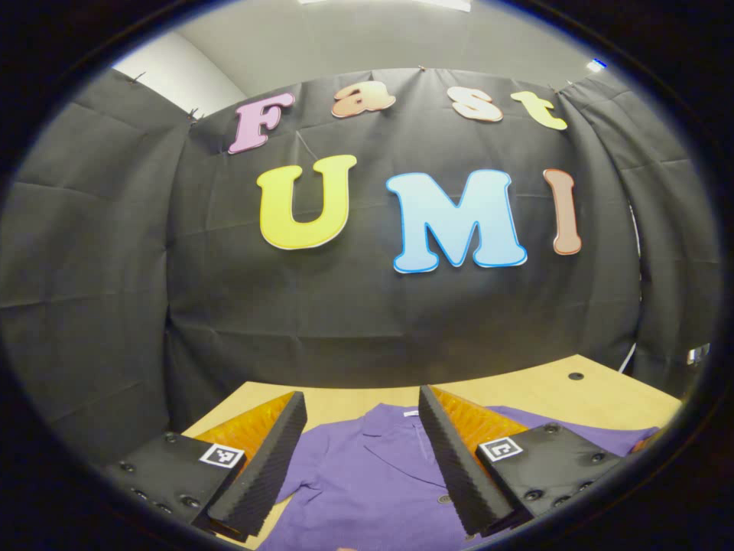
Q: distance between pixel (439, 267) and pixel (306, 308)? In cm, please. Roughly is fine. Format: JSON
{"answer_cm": 40}
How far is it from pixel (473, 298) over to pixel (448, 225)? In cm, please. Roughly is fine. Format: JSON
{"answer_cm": 24}
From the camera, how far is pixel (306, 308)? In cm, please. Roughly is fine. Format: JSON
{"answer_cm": 69}
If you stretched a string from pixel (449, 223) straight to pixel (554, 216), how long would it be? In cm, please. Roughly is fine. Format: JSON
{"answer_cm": 39}
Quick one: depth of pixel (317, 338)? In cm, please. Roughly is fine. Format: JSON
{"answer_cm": 69}
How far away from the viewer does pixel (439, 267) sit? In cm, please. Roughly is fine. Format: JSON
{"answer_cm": 63}
